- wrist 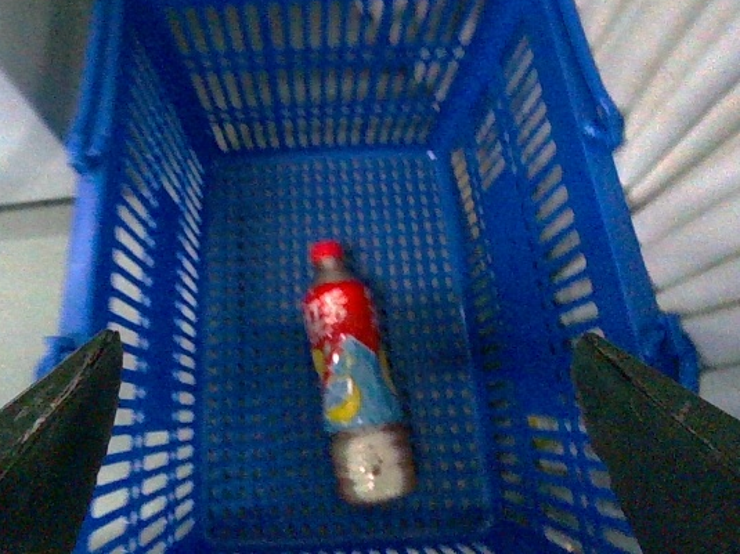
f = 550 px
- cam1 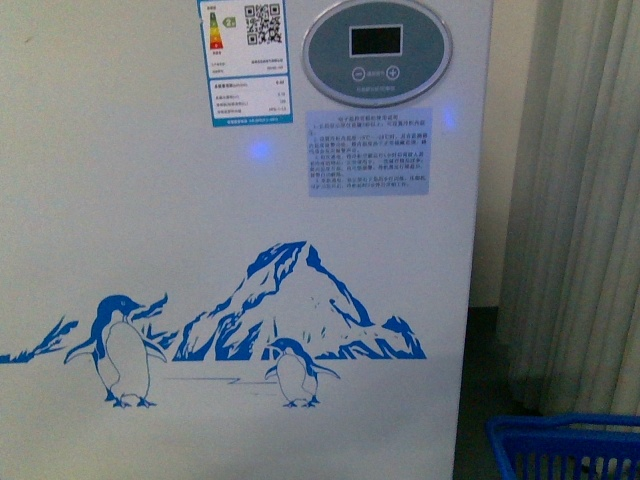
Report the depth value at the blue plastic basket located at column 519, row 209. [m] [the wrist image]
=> It's about 0.417m away.
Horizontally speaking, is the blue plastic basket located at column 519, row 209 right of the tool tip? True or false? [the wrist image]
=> true
